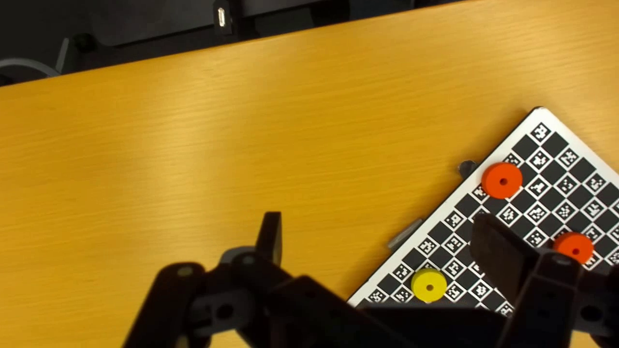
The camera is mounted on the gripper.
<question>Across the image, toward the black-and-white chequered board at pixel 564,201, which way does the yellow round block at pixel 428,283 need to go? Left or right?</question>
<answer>right</answer>
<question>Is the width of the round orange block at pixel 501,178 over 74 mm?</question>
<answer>no</answer>
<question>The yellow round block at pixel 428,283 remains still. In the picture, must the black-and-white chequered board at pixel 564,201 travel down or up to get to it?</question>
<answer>down</answer>
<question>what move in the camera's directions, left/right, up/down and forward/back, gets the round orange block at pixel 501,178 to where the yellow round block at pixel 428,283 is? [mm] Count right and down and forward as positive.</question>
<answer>-63, 114, 29</answer>
